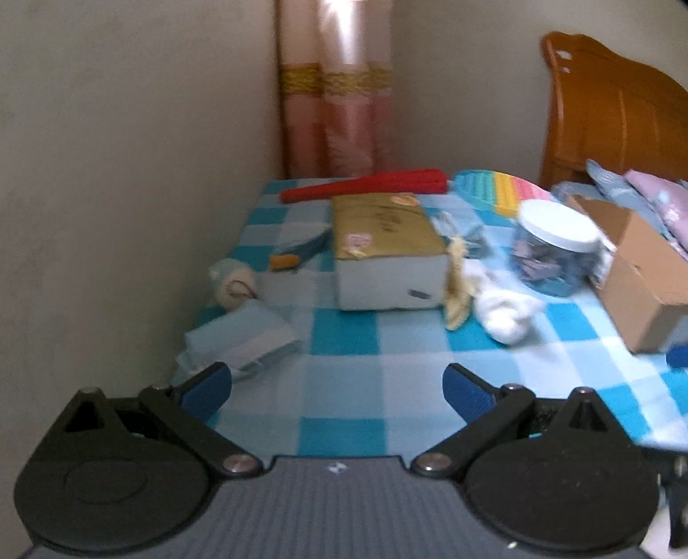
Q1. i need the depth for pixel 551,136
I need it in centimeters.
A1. Approximately 99.3 cm.

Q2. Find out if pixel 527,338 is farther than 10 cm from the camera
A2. Yes.

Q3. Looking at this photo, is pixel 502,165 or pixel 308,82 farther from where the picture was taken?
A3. Pixel 502,165.

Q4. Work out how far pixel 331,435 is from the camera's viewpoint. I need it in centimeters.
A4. Approximately 19.5 cm.

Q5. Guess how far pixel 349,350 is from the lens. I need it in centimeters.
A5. Approximately 25.6 cm.

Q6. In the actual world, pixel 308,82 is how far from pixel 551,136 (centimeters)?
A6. Approximately 96.1 cm.

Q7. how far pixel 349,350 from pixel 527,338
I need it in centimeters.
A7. Approximately 15.9 cm.

